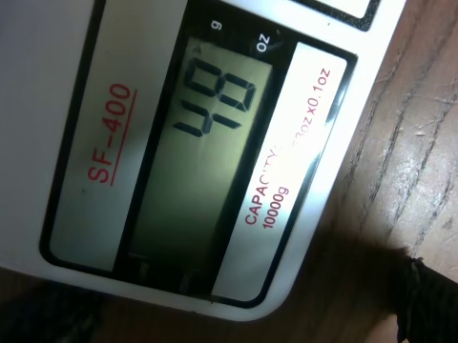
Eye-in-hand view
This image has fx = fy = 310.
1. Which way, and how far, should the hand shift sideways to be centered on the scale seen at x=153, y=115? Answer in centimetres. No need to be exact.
2 to the left
